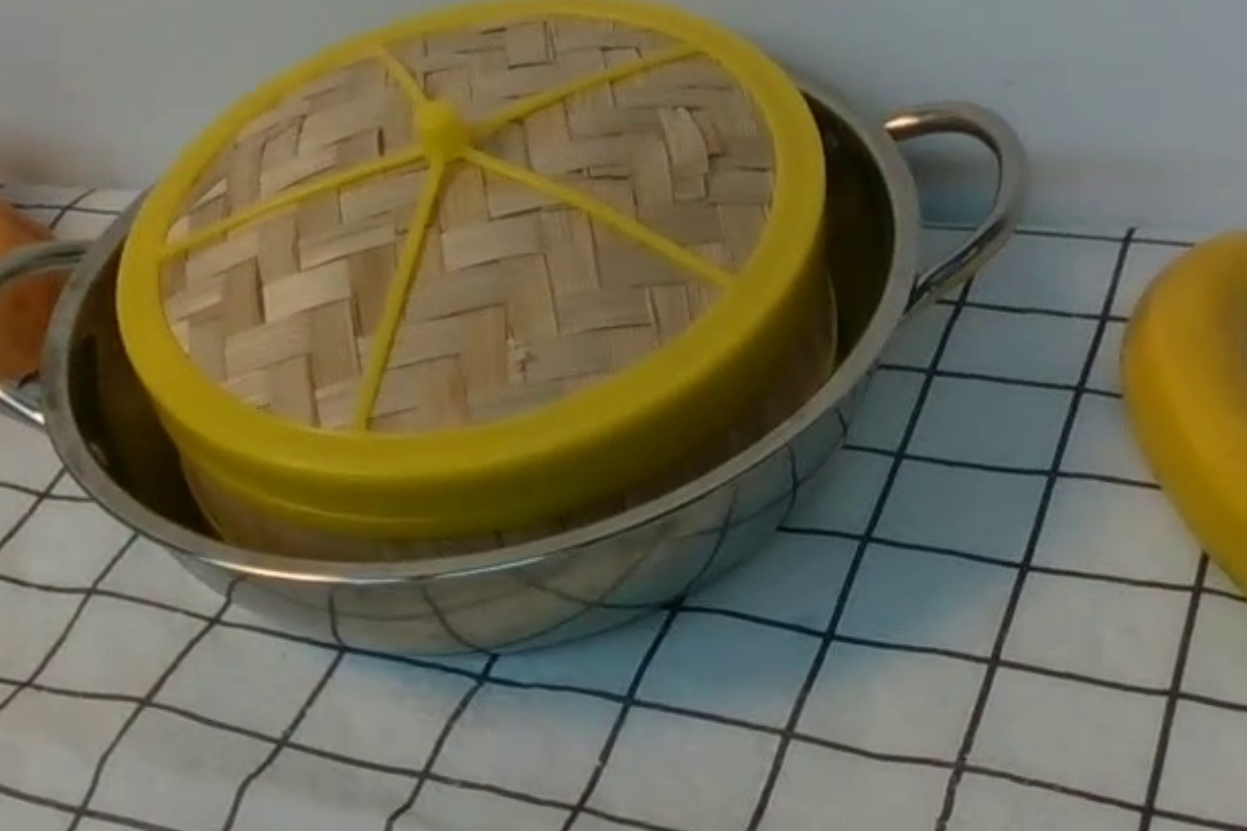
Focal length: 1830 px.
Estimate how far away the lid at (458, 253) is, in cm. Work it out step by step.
True span ≈ 21.6 cm
Edge pixels: (120, 303), (820, 201)
Span in the image = √((820 − 120)² + (303 − 201)²) = 707 px
Distance from the camera = focal length × true span / span in the image = 1830 × 21.6 / 707 = 55.9 cm
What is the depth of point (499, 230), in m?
0.530
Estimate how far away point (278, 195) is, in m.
0.568
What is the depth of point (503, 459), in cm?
49.0
